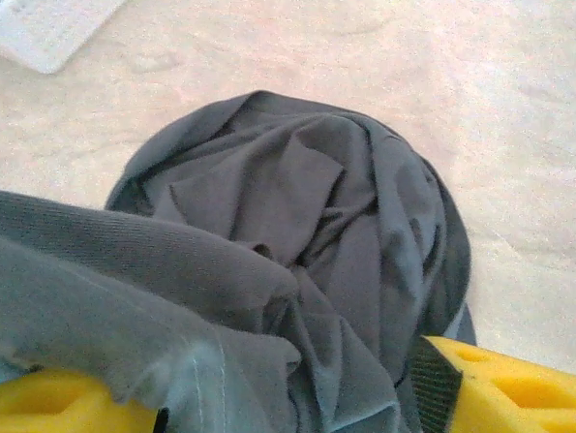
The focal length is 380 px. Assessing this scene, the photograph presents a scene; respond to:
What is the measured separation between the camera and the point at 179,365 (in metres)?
0.077

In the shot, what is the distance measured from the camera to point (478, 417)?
0.064m

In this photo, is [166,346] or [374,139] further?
[374,139]

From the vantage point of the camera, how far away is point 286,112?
0.372 m

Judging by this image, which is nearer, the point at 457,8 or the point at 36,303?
the point at 36,303

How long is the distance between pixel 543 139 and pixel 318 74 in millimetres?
216

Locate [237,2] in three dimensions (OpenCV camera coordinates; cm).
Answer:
(-6.4, -27.2, 47.8)

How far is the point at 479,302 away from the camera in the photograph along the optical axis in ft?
0.891

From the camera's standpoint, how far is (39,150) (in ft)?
1.389

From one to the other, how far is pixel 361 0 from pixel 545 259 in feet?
1.112

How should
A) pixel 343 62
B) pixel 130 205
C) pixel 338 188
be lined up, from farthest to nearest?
1. pixel 343 62
2. pixel 130 205
3. pixel 338 188

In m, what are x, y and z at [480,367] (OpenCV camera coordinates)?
(0.037, 0.029, 0.074)

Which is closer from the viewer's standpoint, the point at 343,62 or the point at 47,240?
the point at 47,240

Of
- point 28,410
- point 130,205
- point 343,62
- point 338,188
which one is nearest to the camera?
point 28,410

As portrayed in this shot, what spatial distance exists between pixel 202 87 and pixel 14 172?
23.1 cm

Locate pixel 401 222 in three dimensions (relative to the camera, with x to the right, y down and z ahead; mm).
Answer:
(73, 4, 248)

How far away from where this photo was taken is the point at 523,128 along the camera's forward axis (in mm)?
327

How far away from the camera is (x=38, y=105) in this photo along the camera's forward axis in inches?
18.12

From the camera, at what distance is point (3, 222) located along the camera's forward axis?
0.249 ft

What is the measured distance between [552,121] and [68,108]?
506 millimetres

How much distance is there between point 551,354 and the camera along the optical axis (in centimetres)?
25.0

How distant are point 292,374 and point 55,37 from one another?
47.7cm
